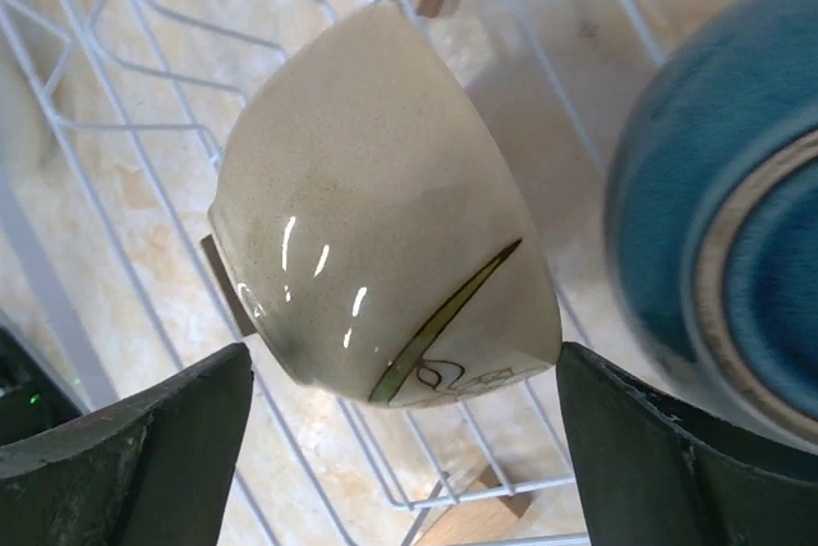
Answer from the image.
**Question:** Estimate the real-world distance between the dark teal bowl at (796,223) and the beige bowl at (375,261). I need it in cm.
**Answer:** 7.5

**Question:** What is the distance between the camera and the dark teal bowl at (796,223) in cm?
**Answer:** 9.0

**Question:** Verify: width of the beige bowl at (375,261) > 3 centimeters?
**Answer:** Yes

